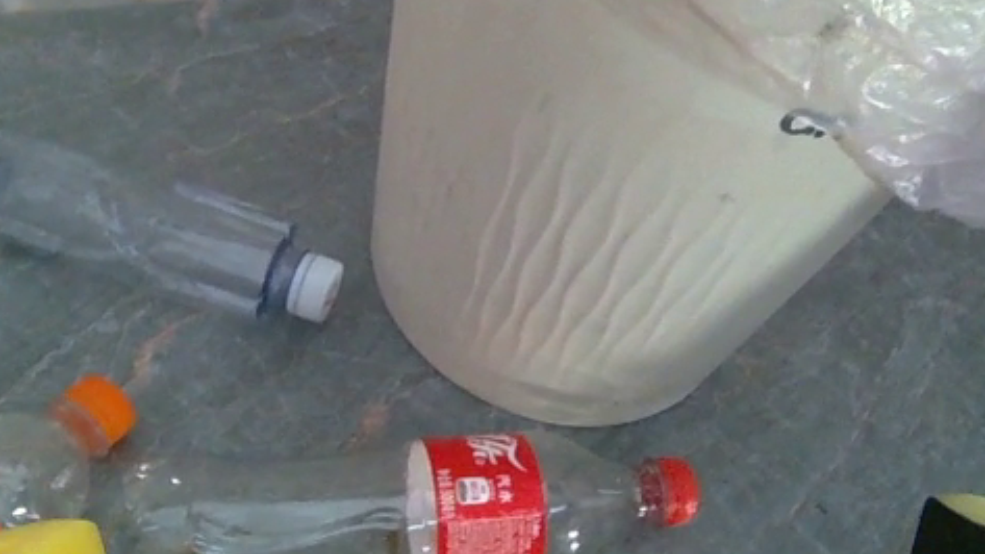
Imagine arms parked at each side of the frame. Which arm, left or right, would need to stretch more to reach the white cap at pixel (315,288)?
Right.
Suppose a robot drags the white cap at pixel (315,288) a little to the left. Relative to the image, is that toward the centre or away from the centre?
Away from the centre.
